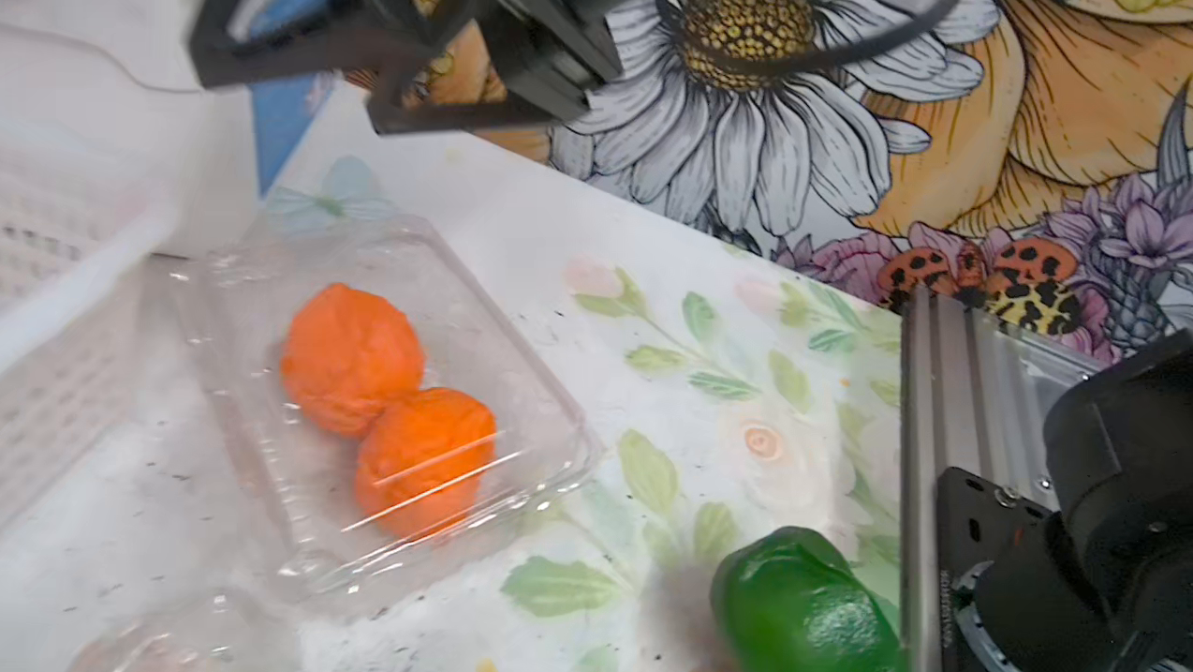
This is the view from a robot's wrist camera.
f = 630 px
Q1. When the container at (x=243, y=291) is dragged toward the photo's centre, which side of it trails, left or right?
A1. left

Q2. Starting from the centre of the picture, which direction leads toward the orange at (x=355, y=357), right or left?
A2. left

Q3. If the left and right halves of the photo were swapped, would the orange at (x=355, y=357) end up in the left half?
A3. no

